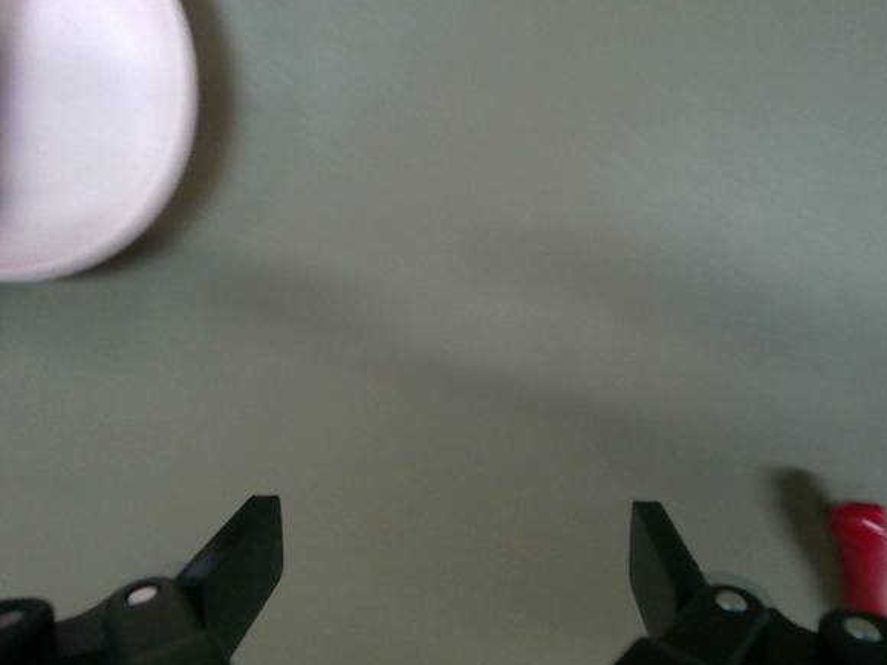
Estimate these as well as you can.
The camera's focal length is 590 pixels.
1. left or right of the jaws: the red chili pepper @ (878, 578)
It's right for the red chili pepper @ (878, 578).
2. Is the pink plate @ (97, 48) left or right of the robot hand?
Pretty sure it's left.
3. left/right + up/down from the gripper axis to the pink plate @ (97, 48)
Shift 17.7cm left and 17.5cm up.
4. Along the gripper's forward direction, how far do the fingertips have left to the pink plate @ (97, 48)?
Around 12.8cm forward.
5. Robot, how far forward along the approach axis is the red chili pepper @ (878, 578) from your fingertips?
15.9cm from the fingertips.
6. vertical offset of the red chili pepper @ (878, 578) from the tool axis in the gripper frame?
The gripper should go 10.3cm down.
